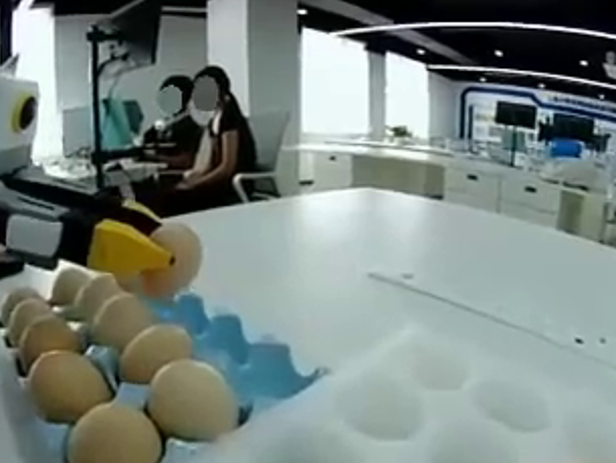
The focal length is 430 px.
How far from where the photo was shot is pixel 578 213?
2.562 m

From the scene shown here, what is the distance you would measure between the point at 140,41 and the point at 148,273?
66.35 inches

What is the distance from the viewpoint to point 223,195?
6.837 feet

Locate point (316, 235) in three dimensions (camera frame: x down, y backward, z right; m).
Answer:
(0.006, -0.638, 0.012)

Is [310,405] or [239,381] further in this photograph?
[239,381]

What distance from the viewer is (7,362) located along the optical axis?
262mm

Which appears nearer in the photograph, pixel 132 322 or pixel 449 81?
pixel 132 322

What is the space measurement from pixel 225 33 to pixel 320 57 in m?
1.751

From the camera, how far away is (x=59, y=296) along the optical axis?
292mm

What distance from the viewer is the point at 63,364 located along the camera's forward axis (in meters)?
0.171

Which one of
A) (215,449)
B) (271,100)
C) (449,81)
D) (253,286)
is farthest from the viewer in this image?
(449,81)

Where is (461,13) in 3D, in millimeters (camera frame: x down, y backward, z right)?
(-2899, -4726, 1957)

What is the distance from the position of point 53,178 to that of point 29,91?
7.0cm

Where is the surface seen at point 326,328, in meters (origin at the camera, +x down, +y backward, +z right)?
(0.077, -0.334, 0.015)

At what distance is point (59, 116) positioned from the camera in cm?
371.9

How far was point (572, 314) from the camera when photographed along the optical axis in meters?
0.382

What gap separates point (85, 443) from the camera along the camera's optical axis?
131 mm

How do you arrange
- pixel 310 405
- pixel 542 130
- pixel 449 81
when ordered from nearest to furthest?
pixel 310 405
pixel 542 130
pixel 449 81

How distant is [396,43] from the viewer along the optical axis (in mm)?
6122

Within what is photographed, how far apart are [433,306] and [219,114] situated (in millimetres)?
1906

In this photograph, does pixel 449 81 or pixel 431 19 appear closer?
pixel 431 19

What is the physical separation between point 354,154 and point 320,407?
3.106m

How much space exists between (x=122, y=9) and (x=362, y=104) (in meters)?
4.866
